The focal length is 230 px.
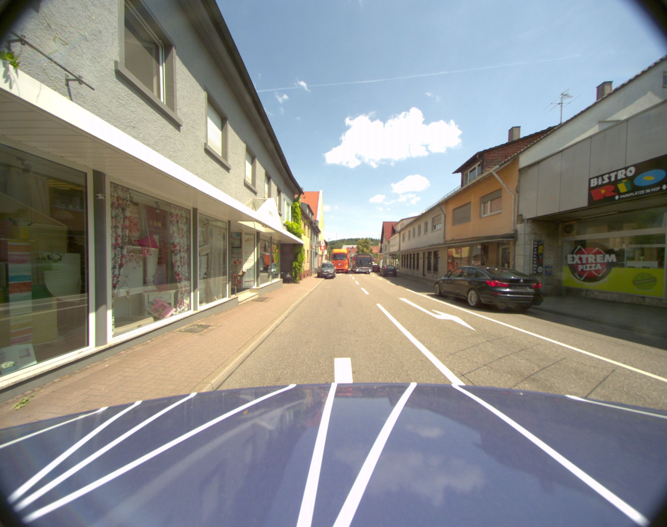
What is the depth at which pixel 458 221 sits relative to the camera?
683 inches

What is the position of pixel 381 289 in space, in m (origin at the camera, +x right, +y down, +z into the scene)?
(2.96, 1.45, 14.80)

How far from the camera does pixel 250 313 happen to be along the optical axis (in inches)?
290

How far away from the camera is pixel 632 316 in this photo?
7133 millimetres

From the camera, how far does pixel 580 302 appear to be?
30.9 feet

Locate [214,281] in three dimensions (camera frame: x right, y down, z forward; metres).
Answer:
(-3.58, 0.45, 6.99)

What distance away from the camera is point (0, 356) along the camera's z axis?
2.64 meters

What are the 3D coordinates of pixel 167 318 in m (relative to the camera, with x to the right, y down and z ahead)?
(-3.50, 1.10, 4.89)

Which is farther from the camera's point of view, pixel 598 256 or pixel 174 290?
pixel 598 256

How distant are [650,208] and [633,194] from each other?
114 centimetres

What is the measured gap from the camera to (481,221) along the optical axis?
14.5 meters

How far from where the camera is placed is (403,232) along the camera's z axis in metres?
36.4

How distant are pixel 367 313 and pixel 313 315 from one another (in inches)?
72.3

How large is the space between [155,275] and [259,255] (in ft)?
17.2

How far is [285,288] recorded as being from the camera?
14.9 metres

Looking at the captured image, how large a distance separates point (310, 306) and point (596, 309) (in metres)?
10.1

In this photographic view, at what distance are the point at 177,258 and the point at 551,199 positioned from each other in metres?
13.6

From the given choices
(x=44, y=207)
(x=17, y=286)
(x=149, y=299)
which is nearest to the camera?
(x=17, y=286)

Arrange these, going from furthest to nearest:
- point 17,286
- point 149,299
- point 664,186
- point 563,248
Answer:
point 563,248 > point 664,186 > point 149,299 > point 17,286

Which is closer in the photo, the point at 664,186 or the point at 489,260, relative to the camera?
the point at 664,186

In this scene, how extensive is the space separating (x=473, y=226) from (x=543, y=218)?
5101 mm

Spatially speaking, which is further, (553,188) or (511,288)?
(553,188)

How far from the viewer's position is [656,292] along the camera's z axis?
7600 mm
